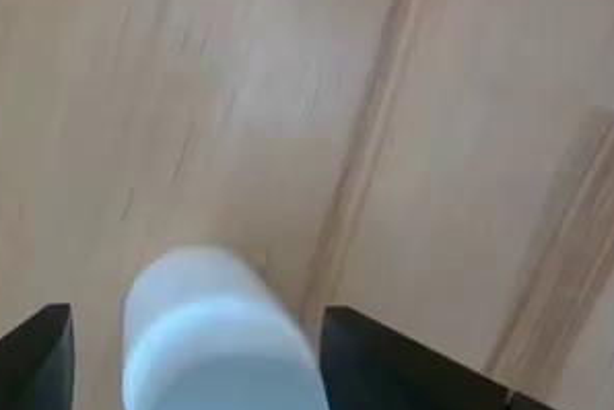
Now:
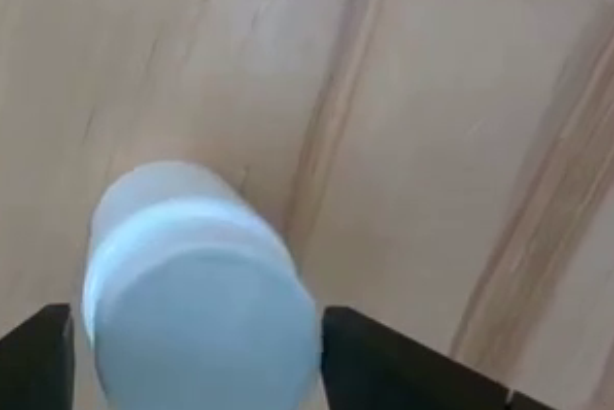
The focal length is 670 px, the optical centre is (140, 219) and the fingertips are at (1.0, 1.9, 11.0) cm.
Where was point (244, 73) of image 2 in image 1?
[267, 165]
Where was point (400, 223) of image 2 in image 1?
[412, 304]
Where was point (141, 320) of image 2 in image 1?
[177, 408]
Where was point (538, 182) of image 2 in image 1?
[539, 272]
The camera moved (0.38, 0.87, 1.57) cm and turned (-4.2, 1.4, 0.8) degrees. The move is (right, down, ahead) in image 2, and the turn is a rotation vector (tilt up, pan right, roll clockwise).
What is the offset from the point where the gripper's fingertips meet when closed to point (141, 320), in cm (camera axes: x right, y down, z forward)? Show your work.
Match in image 1: (177, 408)
Lens distortion: small
Without the rotation = (177, 408) rotated by (4.2, -1.4, -0.8) degrees = (162, 355)
Disparity in y = 355 − 320 = 35 px
Pixels from centre = 355 − 219 = 136 px
Depth = (focal length × move down − pixels from centre × move ahead) / disparity = (670 × 0.87 − 136 × 1.57) / 35 = (582.9 − 213.52) / 35 = 369.38 / 35 = 10.6 cm
Right of the camera = (x − centre x) × depth / focal length = (141 − 140) × 10.6 / 670 = 0.0 cm
Down from the camera = (y − centre y) × depth / focal length = (320 − 219) × 10.6 / 670 = 1.6 cm
Offset = (right, down, depth) − fingertips = (0.0, 1.6, 10.6) − (1.0, 1.9, 11.0) = (-1.0, -0.3, -0.4) cm
Would the fingertips close on that exact spot? yes
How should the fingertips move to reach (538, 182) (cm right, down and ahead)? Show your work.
Match in image 1: (539, 272)
Lens distortion: small
Without the rotation = (539, 272) rotated by (4.2, -1.4, -0.8) degrees = (516, 217)
Disparity in y = 217 − 182 = 35 px
Pixels from centre = 217 − 219 = -2 px
Depth = (focal length × move down − pixels from centre × move ahead) / disparity = (670 × 0.87 − (-2) × 1.57) / 35 = (582.9 − (-3.14)) / 35 = 586.04 / 35 = 16.7 cm
Right of the camera = (x − centre x) × depth / focal length = (538 − 140) × 16.7 / 670 = 9.9 cm
Down from the camera = (y − centre y) × depth / focal length = (182 − 219) × 16.7 / 670 = -0.9 cm
Offset = (right, down, depth) − fingertips = (9.9, -0.9, 16.7) − (1.0, 1.9, 11.0) = (8.9, -2.8, 5.7) cm
Would the fingertips close on that exact spot? no
